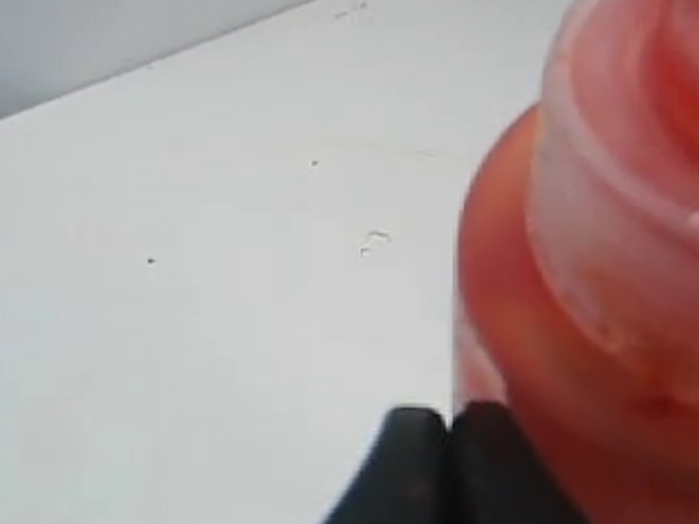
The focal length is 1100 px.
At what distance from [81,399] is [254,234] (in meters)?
0.087

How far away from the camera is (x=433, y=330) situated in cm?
34.6

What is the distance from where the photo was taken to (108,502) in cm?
28.3

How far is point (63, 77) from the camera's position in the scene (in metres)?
0.410

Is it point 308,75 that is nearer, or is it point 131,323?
point 131,323

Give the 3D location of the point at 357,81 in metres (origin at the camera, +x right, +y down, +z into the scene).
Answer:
(0.003, -0.074, 0.453)

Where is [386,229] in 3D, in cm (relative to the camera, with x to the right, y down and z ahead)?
(1.3, -1.1, 38.0)

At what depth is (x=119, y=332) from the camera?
0.328 m

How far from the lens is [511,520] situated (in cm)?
9.3

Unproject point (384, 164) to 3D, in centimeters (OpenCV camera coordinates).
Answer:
(1.3, -3.6, 41.0)

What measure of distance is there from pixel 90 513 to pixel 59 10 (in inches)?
7.46

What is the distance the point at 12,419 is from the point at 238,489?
0.203 ft

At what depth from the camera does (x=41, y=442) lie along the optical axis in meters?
0.295

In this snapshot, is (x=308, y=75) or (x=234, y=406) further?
(x=308, y=75)

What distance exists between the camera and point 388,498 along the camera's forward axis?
0.330ft

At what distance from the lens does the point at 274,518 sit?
285 millimetres

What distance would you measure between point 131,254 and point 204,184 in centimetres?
4.4

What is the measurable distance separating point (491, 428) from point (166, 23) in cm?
35.3

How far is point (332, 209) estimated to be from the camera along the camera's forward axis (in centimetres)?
38.4
